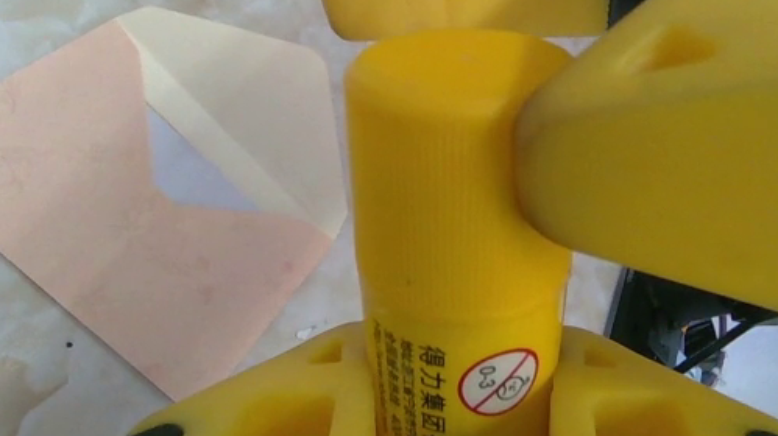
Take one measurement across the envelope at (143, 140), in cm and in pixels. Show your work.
Physical span: about 16.0 cm
Edge pixels: (45, 57), (303, 276)
Apparent span = sqrt((303 - 45)^2 + (276 - 57)^2) = 338 px
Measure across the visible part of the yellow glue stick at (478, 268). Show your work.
Physical span: about 2.3 cm
Edge pixels: (359, 270), (568, 268)
Apparent span = sqrt((568 - 359)^2 + (270 - 268)^2) = 209 px
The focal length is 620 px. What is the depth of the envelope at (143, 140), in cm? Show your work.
Depth = focal length * physical span / apparent span = 620 * 16.0 / 338 = 29.3 cm
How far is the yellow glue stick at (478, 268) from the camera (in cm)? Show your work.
Depth = focal length * physical span / apparent span = 620 * 2.3 / 209 = 6.8 cm
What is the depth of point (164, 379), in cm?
26.2
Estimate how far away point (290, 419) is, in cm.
7.3
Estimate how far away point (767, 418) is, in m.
0.068
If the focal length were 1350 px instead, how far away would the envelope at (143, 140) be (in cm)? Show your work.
Depth = focal length * physical span / apparent span = 1350 * 16.0 / 338 = 63.9 cm
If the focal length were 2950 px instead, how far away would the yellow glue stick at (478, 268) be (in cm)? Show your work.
Depth = focal length * physical span / apparent span = 2950 * 2.3 / 209 = 32.5 cm
